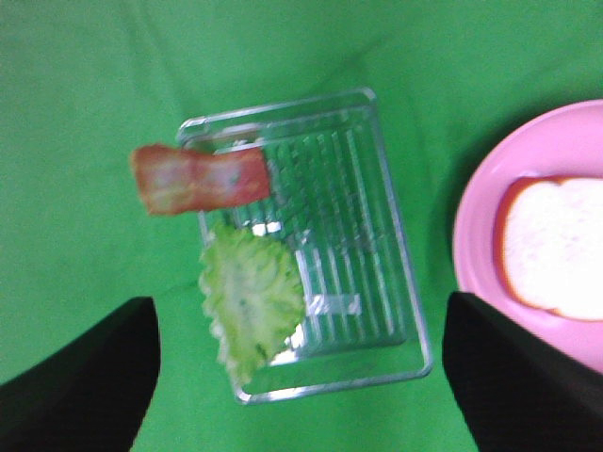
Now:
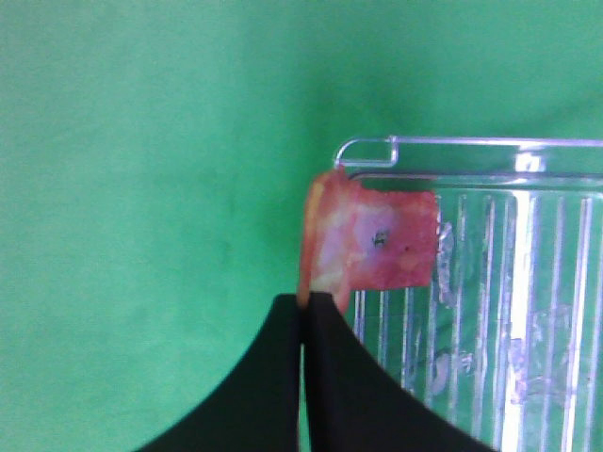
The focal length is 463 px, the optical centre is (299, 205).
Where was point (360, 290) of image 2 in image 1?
[230, 208]
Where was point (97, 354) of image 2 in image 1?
[94, 278]
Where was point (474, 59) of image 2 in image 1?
[265, 66]
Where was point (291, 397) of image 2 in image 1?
on the gripper
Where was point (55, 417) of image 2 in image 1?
[77, 319]
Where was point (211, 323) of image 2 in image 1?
[153, 247]
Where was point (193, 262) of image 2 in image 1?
[136, 214]
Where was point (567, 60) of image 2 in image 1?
[318, 54]
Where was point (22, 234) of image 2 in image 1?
[39, 219]
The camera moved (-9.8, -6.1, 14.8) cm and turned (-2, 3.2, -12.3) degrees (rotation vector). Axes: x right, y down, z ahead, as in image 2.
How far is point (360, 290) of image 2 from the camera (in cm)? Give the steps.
Same point in image 1: (230, 208)
Lens distortion: small
Without the rotation = (230, 208) rotated by (2, -3.2, 12.3) degrees = (206, 174)
Shift in x = 206 − 360 = -154 px
Pixels from centre = 206 − 299 = -93 px
Depth = (focal length × move right − pixels from centre × move ahead) / shift = (463 × (-9.8) − (-93) × 14.8) / (-154) = (-4537.4 − (-1376.4)) / (-154) = -3161 / (-154) = 20.5 cm
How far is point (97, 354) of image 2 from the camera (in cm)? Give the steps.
Same point in image 1: (94, 278)
Lens distortion: small
Without the rotation = (94, 278) rotated by (2, -3.2, 12.3) degrees = (54, 214)
Shift in y = 214 − 354 = -140 px
Pixels from centre = 214 − 205 = 9 px
Depth = (focal length × move down − pixels from centre × move ahead) / shift = (463 × (-6.1) − 9 × 14.8) / (-140) = (-2824.3 − 133.2) / (-140) = -2957.5 / (-140) = 21.1 cm
